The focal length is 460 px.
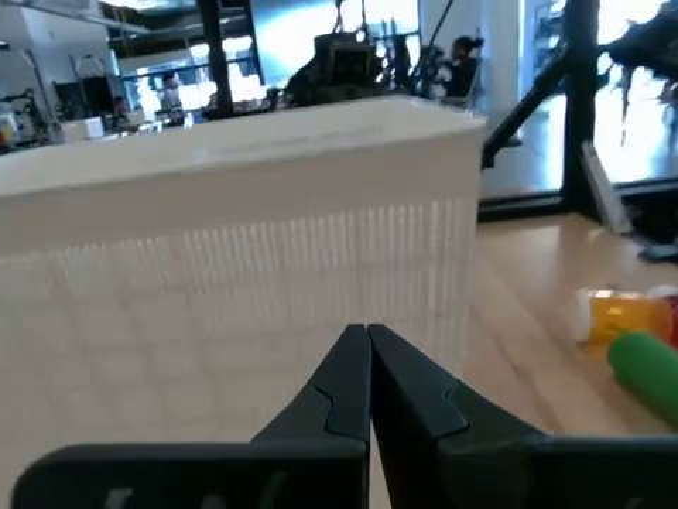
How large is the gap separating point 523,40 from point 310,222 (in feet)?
13.894

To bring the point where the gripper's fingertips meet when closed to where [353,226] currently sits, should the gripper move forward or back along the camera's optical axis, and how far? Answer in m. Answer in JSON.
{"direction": "forward", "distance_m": 0.040}

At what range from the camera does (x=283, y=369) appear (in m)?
0.173

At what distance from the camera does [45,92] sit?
332.0 cm

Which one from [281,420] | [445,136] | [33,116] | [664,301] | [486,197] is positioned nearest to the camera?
[281,420]

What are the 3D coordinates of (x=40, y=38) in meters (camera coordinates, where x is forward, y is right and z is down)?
(3.368, -2.275, -1.641)

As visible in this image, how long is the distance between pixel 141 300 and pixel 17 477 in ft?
0.403

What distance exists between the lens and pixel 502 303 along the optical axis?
0.471m

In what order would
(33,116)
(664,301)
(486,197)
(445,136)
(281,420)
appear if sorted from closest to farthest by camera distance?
1. (281,420)
2. (445,136)
3. (664,301)
4. (486,197)
5. (33,116)

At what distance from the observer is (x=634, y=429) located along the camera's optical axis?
0.304 m

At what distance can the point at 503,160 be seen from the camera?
83.6 cm

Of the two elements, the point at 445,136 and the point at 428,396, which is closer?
the point at 428,396

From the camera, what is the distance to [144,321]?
0.163 metres

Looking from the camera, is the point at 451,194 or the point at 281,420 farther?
the point at 451,194

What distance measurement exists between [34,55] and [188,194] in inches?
163.16

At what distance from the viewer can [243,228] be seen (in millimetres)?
149

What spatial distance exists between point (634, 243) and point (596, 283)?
13.3cm

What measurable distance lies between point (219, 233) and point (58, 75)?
413.8cm

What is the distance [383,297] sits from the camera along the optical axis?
16.1 cm

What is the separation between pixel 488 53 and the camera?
12.494 ft

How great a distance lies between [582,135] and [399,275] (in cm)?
61.6

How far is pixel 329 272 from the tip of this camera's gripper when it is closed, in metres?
0.050

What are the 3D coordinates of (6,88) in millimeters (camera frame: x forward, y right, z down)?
(3131, -2364, -1180)

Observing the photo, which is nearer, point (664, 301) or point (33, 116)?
point (664, 301)

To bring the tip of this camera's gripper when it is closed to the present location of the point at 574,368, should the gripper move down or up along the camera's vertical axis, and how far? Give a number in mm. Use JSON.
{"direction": "down", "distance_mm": 69}

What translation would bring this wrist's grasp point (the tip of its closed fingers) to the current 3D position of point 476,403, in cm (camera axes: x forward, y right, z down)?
(-4.2, 1.5, 0.2)

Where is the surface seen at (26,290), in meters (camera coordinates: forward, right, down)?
(0.157, -0.112, 0.013)
